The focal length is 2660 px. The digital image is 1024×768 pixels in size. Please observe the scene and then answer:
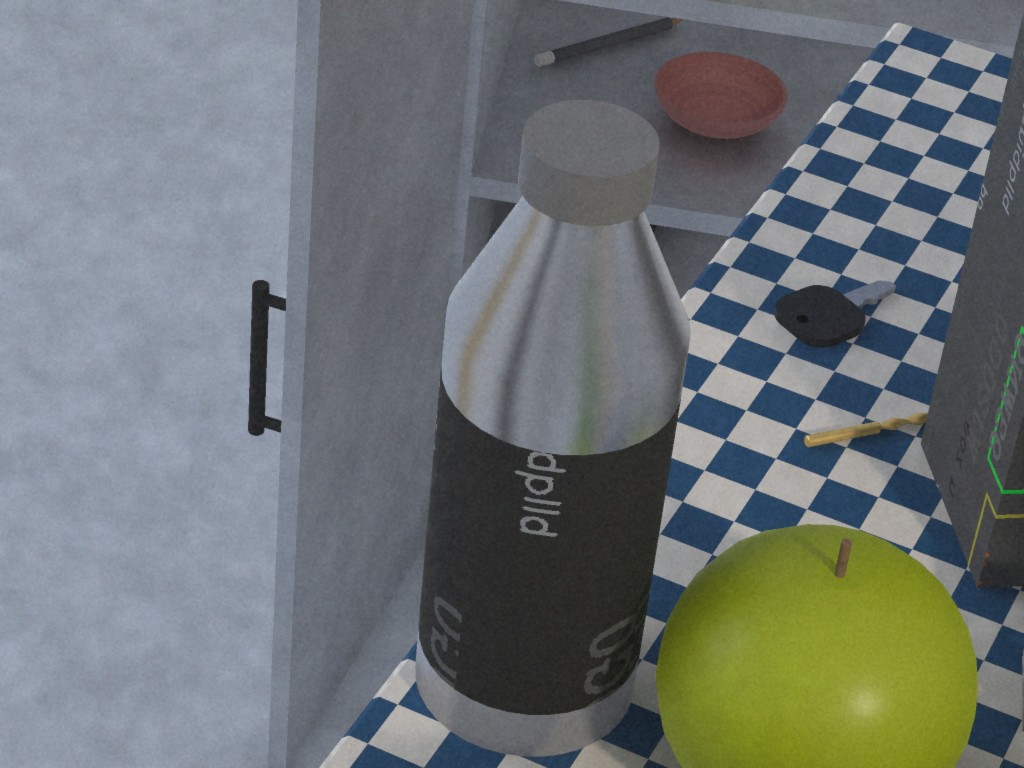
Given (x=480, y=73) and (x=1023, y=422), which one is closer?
(x=1023, y=422)

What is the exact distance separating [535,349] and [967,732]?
0.14m

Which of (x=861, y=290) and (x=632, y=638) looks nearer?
(x=632, y=638)

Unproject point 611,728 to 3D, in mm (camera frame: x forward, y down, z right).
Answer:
(672, 87, 25)

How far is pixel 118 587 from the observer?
2.06 m

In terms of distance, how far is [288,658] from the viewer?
1.84 meters

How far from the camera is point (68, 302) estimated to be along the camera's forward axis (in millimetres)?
2326

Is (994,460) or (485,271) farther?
(994,460)

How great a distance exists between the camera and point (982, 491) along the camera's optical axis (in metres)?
0.72

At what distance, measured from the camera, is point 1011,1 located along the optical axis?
71.49 inches

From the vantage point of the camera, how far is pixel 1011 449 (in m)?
0.69

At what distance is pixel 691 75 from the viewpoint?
200.2 centimetres

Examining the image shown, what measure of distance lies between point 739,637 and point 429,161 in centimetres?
122.6

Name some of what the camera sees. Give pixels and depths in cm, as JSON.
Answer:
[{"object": "key", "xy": [828, 312], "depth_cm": 81.2}]

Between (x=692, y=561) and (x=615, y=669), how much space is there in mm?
76

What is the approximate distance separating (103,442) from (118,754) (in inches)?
13.67

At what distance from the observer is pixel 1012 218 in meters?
0.69

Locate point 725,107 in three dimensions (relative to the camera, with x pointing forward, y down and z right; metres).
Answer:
(1.990, -0.207, 0.160)
